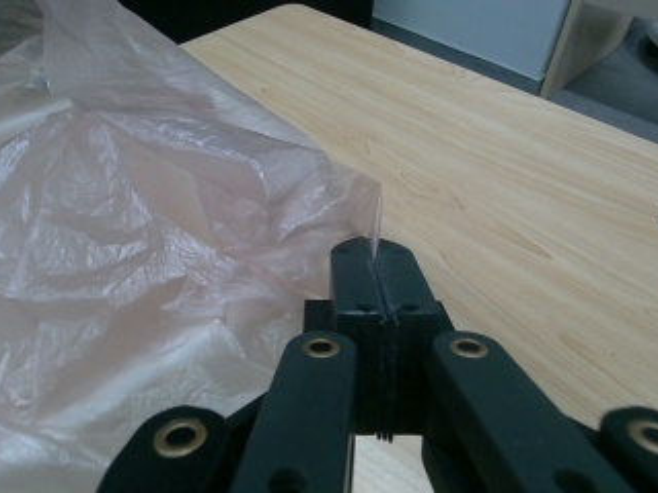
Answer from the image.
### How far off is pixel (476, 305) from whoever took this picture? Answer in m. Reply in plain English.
The distance from the camera to pixel (476, 305) is 0.287 m.

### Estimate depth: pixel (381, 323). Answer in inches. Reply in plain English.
The depth of pixel (381, 323) is 3.2 in.

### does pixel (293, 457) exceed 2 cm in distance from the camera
Yes

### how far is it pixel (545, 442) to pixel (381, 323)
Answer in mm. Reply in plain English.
The straight-line distance between pixel (545, 442) and pixel (381, 323) is 36 mm.

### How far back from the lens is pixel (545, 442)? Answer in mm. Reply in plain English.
Relative to the camera, pixel (545, 442) sits at a depth of 50 mm.

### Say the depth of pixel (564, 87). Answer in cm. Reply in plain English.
Pixel (564, 87) sits 153.9 cm from the camera.

